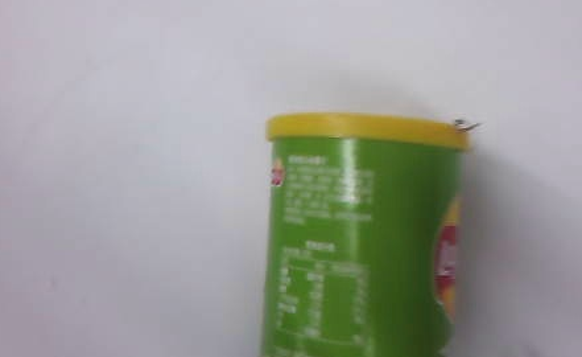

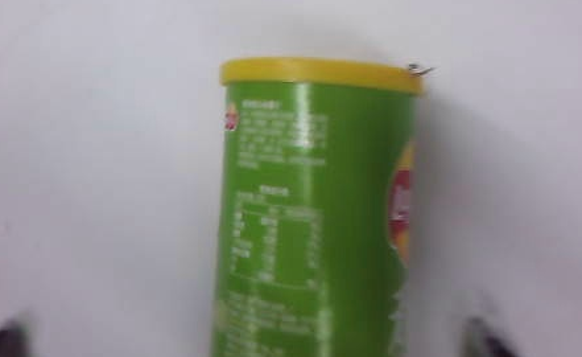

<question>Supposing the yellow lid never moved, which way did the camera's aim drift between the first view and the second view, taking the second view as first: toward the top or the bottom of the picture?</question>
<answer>the top</answer>
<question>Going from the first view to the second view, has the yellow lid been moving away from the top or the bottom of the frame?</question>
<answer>the bottom</answer>
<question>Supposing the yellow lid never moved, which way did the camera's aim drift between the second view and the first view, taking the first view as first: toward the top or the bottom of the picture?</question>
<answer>the bottom</answer>
